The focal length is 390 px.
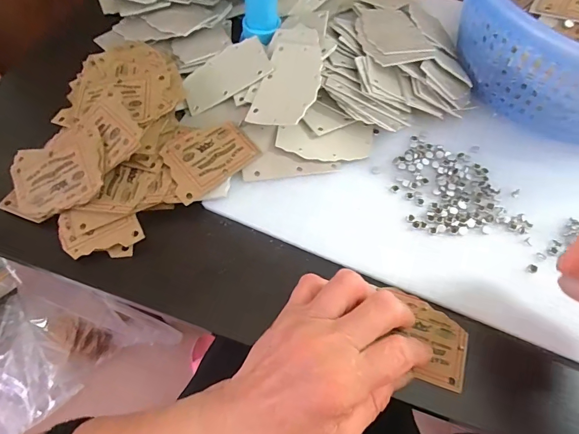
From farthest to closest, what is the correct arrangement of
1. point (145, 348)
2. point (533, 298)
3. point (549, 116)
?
1. point (145, 348)
2. point (549, 116)
3. point (533, 298)

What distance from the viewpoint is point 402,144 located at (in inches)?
13.70

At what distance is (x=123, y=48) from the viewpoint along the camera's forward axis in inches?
15.06

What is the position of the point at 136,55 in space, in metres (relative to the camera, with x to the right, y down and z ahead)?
(-0.145, -0.153, 0.368)

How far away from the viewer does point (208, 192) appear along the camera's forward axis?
1.032ft

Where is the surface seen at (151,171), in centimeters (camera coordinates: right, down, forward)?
(-11.2, -3.7, 31.5)

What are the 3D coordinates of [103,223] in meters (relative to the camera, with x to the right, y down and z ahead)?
(-0.142, 0.005, 0.297)

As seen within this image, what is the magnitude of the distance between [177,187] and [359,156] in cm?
15.7

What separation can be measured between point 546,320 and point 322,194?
0.190 m

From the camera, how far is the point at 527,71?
30.9cm

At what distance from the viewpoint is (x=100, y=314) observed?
94.1cm

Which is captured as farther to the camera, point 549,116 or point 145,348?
point 145,348

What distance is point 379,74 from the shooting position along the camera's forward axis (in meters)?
0.345

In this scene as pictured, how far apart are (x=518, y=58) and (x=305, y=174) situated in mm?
193

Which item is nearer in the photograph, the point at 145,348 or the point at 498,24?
the point at 498,24

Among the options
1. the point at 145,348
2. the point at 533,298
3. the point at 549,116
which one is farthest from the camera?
the point at 145,348

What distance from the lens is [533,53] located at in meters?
0.296

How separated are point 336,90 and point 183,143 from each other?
0.141 metres

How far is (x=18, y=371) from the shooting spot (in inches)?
35.43

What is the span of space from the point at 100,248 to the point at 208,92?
16.9cm

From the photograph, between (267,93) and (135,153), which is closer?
(135,153)

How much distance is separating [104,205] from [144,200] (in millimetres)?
30

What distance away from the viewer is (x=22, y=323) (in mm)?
920
